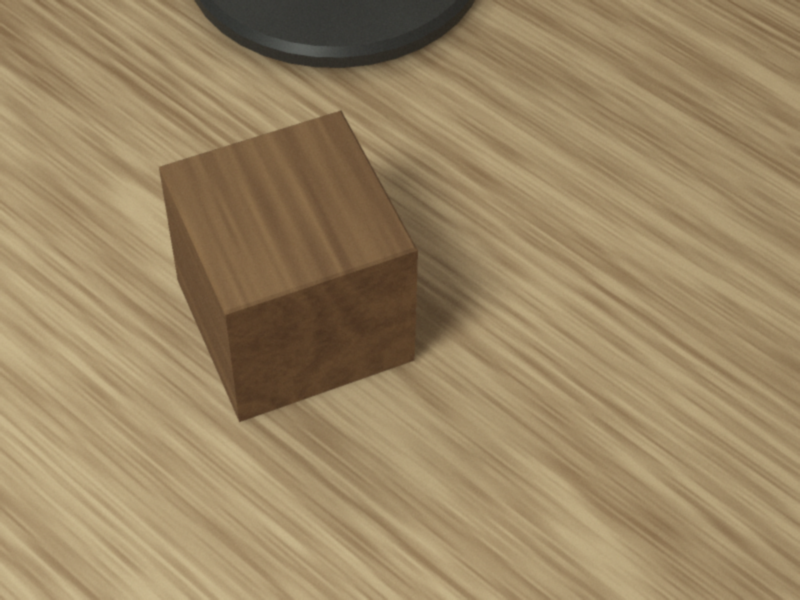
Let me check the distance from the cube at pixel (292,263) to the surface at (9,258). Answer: 91 mm
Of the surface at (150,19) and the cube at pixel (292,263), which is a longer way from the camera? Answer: The surface at (150,19)
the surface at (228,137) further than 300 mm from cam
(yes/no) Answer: Yes
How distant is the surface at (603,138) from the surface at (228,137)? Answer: 97 mm
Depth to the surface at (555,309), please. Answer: 400 mm
